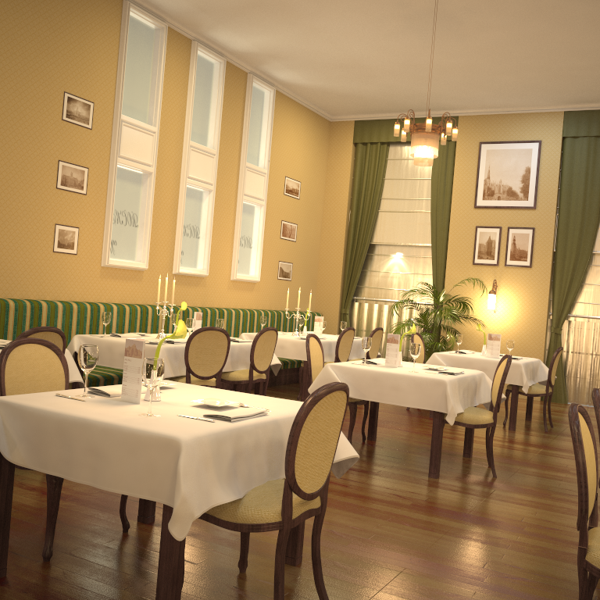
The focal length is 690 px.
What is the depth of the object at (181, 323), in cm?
690.5
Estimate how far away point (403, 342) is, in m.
5.82
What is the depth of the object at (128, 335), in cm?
661.2
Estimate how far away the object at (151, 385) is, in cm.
276.3
